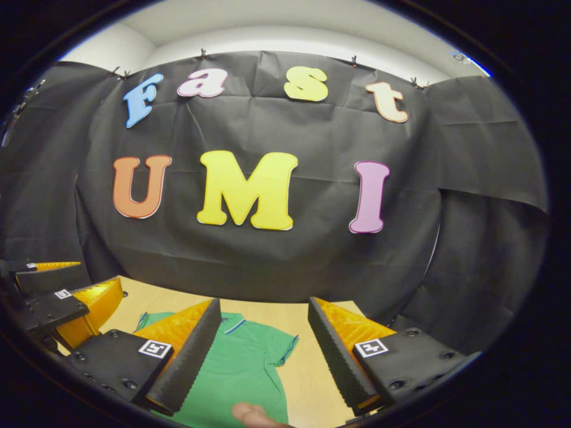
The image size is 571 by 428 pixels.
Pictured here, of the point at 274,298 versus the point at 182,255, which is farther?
the point at 274,298

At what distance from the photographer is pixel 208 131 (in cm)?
64.7

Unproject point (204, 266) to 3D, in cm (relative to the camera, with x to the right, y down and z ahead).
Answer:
(-31.1, 23.4, 67.0)

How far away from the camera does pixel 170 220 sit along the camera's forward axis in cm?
64.0

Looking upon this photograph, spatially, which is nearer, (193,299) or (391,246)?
(193,299)

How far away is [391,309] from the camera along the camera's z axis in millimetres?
786

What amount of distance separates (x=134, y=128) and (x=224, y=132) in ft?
1.50

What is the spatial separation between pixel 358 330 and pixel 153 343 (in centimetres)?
11.3

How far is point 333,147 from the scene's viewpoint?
706 millimetres

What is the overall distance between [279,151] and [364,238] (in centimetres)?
50.9

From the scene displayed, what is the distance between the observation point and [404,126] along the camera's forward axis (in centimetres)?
73.3

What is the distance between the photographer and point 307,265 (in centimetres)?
71.6

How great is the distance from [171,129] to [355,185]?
2.611ft

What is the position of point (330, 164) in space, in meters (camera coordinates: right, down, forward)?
(0.177, -0.217, 0.704)

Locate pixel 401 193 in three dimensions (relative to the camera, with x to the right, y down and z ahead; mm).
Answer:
(519, -106, 730)

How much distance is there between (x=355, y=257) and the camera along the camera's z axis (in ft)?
2.40

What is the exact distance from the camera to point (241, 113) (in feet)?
2.17

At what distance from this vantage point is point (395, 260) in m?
0.75

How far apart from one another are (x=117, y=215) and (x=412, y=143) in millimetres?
1428

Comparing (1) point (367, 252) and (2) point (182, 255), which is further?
(1) point (367, 252)

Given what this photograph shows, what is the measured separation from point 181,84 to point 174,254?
0.91m
